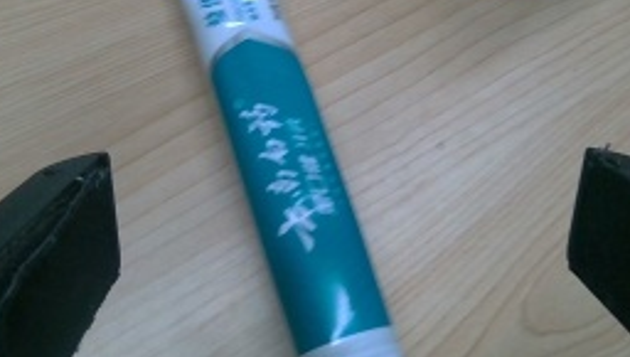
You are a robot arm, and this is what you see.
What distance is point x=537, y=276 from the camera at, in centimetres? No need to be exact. 19 cm
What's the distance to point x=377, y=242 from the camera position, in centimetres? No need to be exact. 19 cm
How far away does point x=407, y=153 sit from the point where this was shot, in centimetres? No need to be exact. 20 cm
